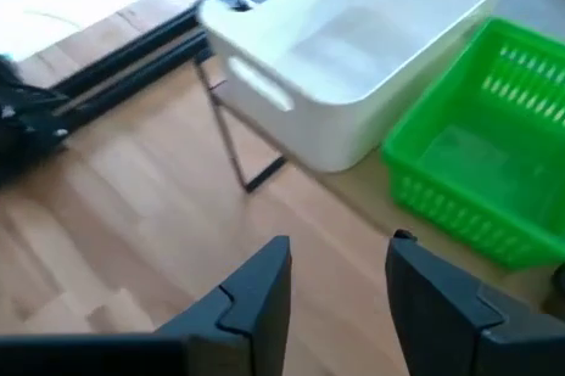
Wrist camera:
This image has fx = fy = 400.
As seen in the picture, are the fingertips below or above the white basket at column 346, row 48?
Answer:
below
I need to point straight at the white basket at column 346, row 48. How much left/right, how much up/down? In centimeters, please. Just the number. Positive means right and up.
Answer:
2.9, 4.5
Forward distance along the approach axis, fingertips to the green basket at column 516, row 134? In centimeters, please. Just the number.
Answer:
20.6
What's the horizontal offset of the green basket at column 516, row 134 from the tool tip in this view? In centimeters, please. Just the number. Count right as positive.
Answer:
15.6
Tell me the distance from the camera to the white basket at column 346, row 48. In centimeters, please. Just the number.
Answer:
36.7
